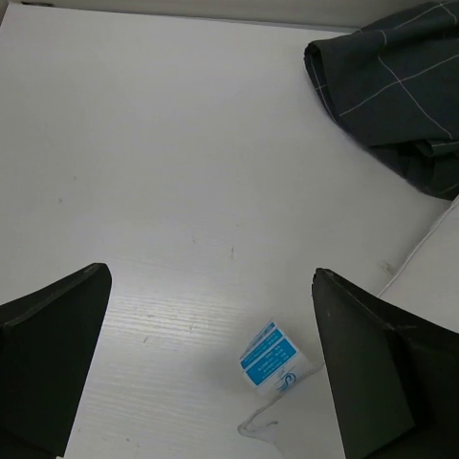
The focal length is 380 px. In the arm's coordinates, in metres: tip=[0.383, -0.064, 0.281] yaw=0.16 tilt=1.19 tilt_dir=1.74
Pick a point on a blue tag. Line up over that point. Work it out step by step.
Blue tag: at (269, 357)
Spot straight below the gripper: (222, 323)
Offset right in the picture ≈ 0.040 m
Offset up in the picture ≈ -0.034 m
Picture right, in the arm's axes = (cos(yaw), sin(yaw)) = (cos(0.16), sin(0.16)) = (0.987, 0.159)
Picture up, in the arm's axes = (-sin(yaw), cos(yaw)) = (-0.159, 0.987)
Move = offset right × picture right + offset up × picture up = 0.040 × (0.987, 0.159) + (-0.034) × (-0.159, 0.987) = (0.045, -0.027) m
Goal = tip + move = (0.383, -0.064) + (0.045, -0.027) = (0.428, -0.091) m
Distance to move = √(0.045² + (-0.027)²) = 0.052 m
Lined up to begin with (within 0.02 m)? 0.052 ≥ 0.02, so no
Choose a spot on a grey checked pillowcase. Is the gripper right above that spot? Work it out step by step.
Grey checked pillowcase: at (415, 86)
Spot straight below the gripper: (222, 323)
Offset right in the picture ≈ 0.220 m
Offset up in the picture ≈ 0.261 m
Picture right, in the arm's axes = (cos(yaw), sin(yaw)) = (cos(0.16), sin(0.16)) = (0.987, 0.159)
Picture up, in the arm's axes = (-sin(yaw), cos(yaw)) = (-0.159, 0.987)
Move = offset right × picture right + offset up × picture up = 0.220 × (0.987, 0.159) + 0.261 × (-0.159, 0.987) = (0.176, 0.293) m
Goal = tip + move = (0.383, -0.064) + (0.176, 0.293) = (0.559, 0.229) m
Distance to move = √(0.176² + 0.293²) = 0.342 m
Lined up (within 0.02 m)? 0.342 ≥ 0.02, so no
